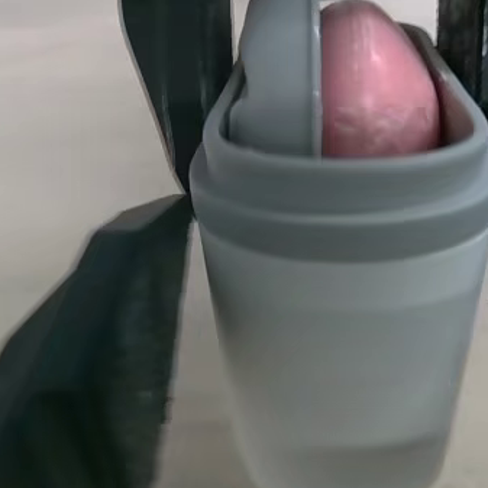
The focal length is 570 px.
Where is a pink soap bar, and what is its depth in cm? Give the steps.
Pixel: (380, 103)
Opposite edges: (321, 78), (428, 76)
Size in the image = √((428 − 321)² + (78 − 76)²) = 107 px
True size ≈ 1.5 cm
Depth = focal length × true size / size in the image = 570 × 1.5 / 107 = 8.0 cm
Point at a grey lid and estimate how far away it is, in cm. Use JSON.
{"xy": [274, 118], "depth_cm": 7.5}
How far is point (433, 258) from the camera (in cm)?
6.9
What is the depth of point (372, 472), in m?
0.087
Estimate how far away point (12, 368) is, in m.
0.061
